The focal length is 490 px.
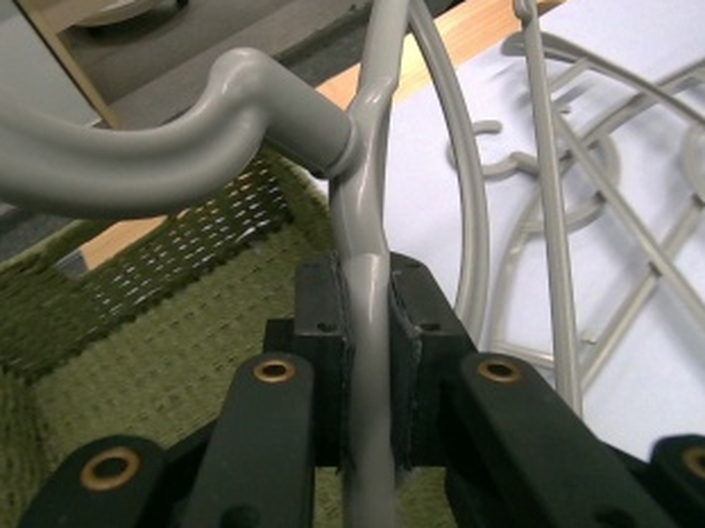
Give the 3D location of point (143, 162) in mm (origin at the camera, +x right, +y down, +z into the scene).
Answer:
(-29, -14, 65)

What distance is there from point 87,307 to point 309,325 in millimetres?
340

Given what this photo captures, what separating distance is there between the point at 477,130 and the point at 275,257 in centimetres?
21.0

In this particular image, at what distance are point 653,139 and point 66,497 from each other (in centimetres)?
48.0

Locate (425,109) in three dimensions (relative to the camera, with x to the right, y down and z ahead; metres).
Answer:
(0.067, -0.144, 0.468)

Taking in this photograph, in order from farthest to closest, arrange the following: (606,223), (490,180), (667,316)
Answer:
(490,180) → (606,223) → (667,316)

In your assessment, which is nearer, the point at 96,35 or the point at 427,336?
the point at 427,336

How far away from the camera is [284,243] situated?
404 millimetres

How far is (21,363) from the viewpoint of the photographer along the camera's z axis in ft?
1.152

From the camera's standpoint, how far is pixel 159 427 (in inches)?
13.31

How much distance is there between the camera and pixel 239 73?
2.99 inches

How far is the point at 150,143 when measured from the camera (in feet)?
0.216

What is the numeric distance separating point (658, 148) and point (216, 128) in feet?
1.447

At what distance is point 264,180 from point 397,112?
165 millimetres

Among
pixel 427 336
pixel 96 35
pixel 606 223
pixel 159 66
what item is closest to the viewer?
pixel 427 336

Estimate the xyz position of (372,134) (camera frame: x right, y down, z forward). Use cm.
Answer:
(0.4, -2.8, 10.8)

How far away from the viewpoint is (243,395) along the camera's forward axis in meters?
0.066

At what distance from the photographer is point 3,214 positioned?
4.263 feet

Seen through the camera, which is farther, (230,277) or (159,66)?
(159,66)

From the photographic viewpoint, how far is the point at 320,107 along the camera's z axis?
0.089 m

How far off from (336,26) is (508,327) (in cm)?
140.1

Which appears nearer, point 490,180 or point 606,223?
point 606,223

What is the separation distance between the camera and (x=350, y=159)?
0.101 metres
